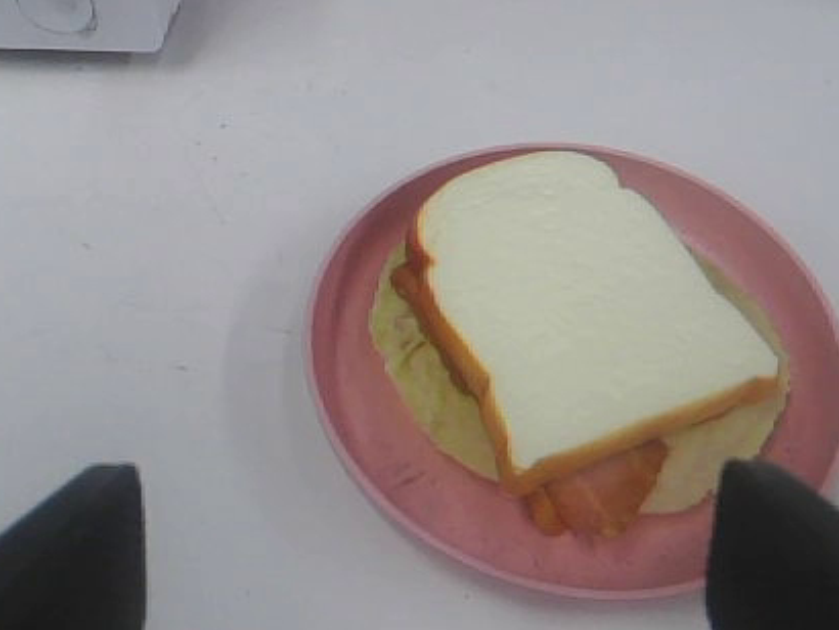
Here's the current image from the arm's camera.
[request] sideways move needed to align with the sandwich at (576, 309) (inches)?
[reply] Right by 2.3 in
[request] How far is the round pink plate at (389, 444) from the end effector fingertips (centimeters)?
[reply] Around 27.0 cm
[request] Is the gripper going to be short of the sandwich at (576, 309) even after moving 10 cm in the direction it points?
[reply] Yes
